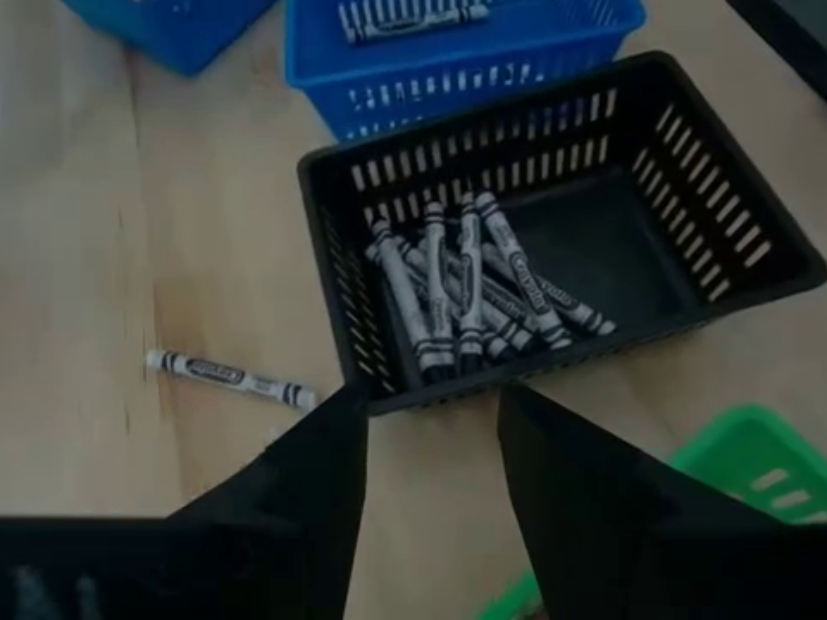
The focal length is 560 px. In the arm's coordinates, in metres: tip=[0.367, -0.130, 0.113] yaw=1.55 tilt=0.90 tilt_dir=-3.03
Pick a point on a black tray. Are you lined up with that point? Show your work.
Black tray: at (729, 205)
Where the gripper would land if lowered vertically: (466, 523)
Offset right in the picture ≈ 0.105 m
Offset up in the picture ≈ 0.098 m
Picture right, in the arm's axes = (cos(yaw), sin(yaw)) = (cos(1.55), sin(1.55)) = (0.021, 1.000)
Picture up, in the arm's axes = (-sin(yaw), cos(yaw)) = (-1.000, 0.021)
Move = offset right × picture right + offset up × picture up = 0.105 × (0.021, 1.000) + 0.098 × (-1.000, 0.021) = (-0.096, 0.107) m
New position = tip + move = (0.367, -0.130) + (-0.096, 0.107) = (0.271, -0.023) m
Length of the move = √((-0.096)² + 0.107²) = 0.144 m
Lined up (within 0.02 m)? 0.144 ≥ 0.02, so no
